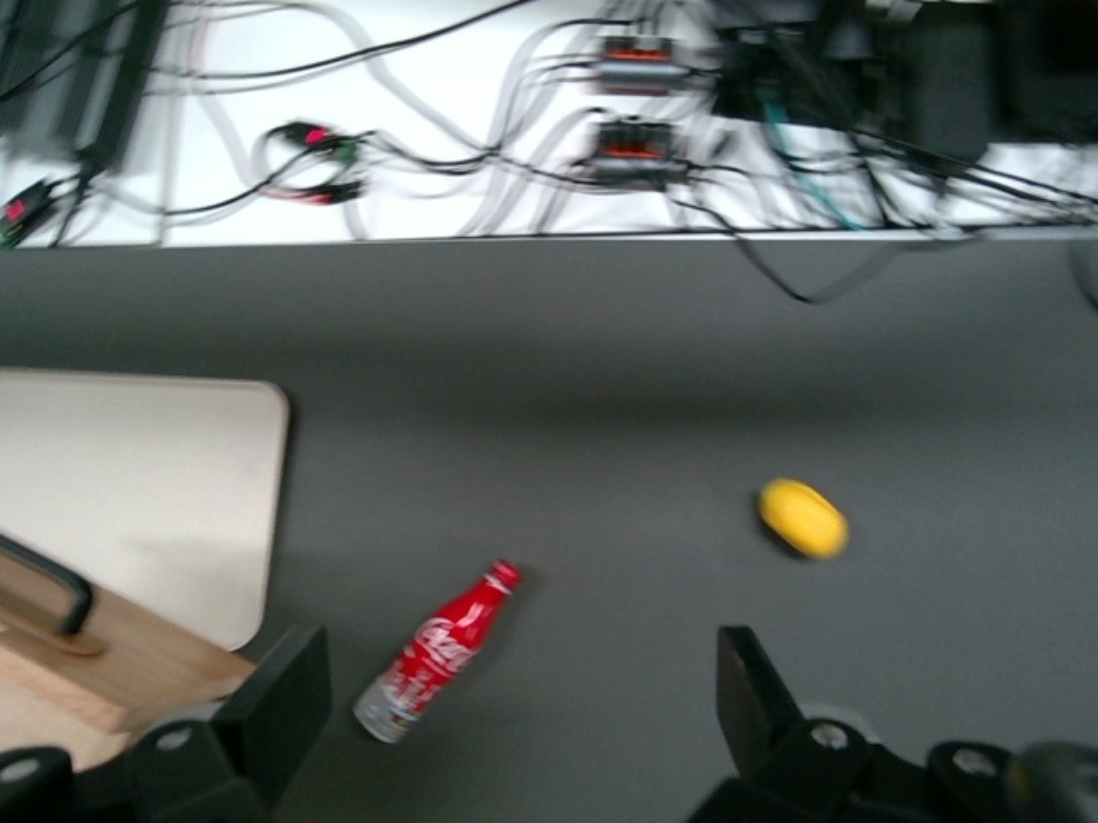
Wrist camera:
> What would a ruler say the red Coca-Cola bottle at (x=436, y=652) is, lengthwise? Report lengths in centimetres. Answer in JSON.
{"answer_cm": 19.9}
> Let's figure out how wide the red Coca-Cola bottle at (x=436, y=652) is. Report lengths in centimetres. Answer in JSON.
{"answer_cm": 5.0}
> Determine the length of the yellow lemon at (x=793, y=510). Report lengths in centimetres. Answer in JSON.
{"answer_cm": 9.1}
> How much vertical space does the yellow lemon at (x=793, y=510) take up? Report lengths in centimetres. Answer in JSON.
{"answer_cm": 3.9}
